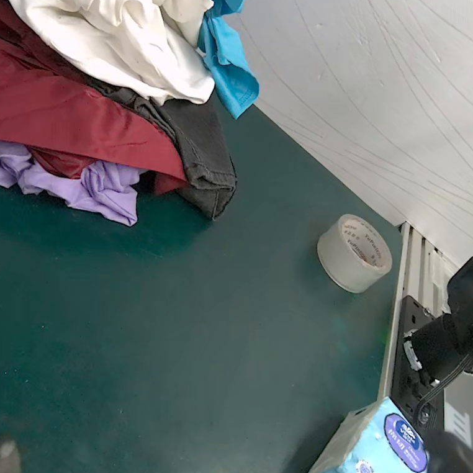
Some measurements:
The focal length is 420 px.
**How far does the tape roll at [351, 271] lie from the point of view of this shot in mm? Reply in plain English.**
From the lens, the tape roll at [351, 271] is about 573mm away.

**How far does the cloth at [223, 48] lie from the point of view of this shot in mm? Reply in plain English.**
From the lens, the cloth at [223, 48] is about 488mm away.

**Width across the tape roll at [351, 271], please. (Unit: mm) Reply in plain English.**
The width across the tape roll at [351, 271] works out to 92mm.

